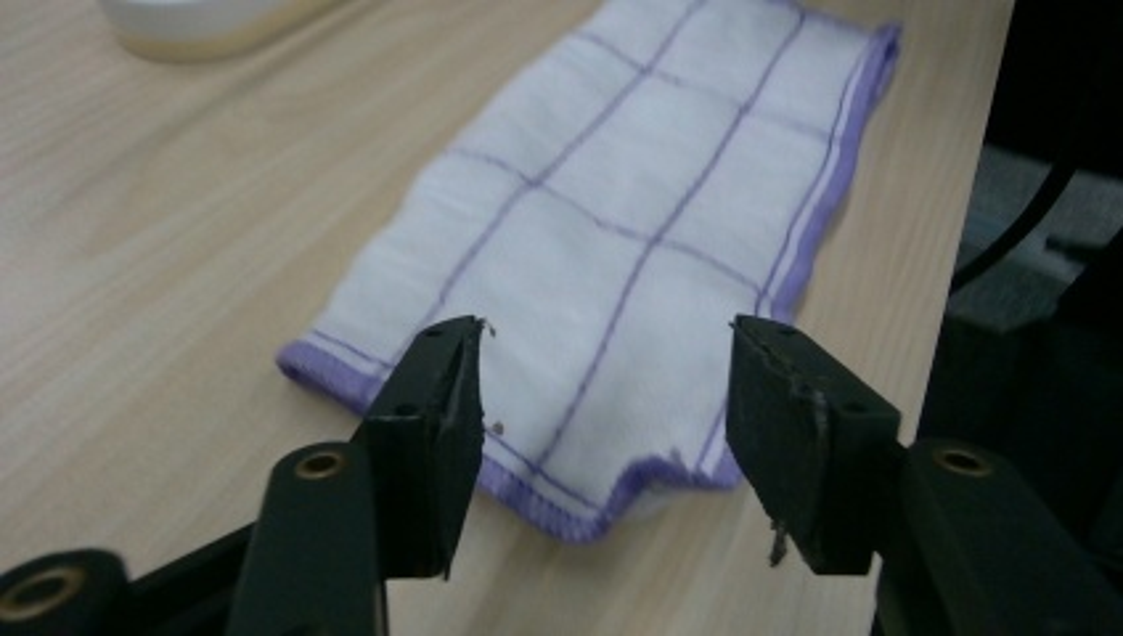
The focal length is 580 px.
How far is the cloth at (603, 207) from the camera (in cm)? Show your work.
Actual size ≈ 13.7 cm
Endpoints: (470, 127), (787, 319)
Apparent size = √((787 − 470)² + (319 − 127)²) = 371 px
Depth = focal length × actual size / apparent size = 580 × 13.7 / 371 = 21.4 cm
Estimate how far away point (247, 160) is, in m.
0.205
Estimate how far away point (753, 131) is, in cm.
24.1
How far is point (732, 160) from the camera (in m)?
0.229
